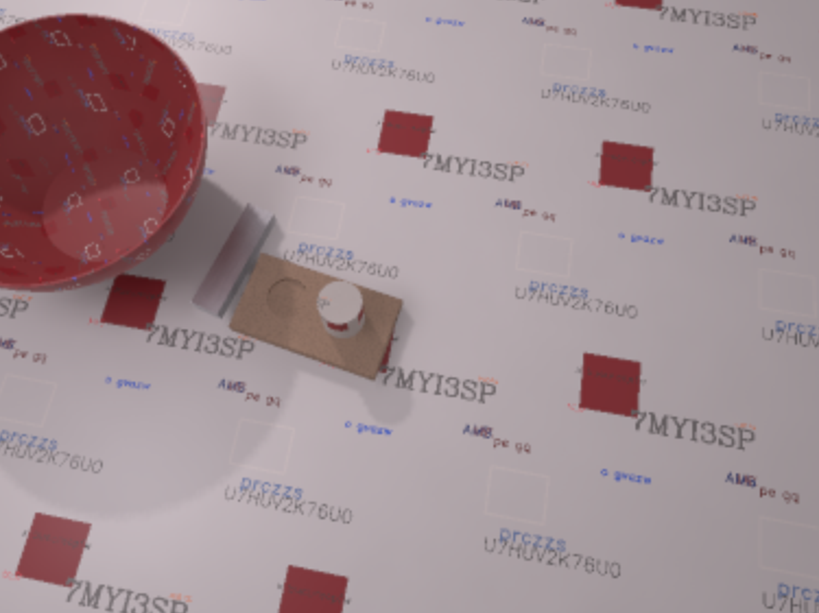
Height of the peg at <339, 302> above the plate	4.2 cm
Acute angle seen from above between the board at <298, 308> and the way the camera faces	73°
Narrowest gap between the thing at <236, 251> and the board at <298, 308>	0.7 cm
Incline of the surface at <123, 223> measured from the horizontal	0°
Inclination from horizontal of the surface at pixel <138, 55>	70°
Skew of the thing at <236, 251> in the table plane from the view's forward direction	22°
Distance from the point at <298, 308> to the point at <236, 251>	7.2 cm
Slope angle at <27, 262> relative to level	54°
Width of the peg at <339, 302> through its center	3.4 cm
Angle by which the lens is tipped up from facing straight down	18°
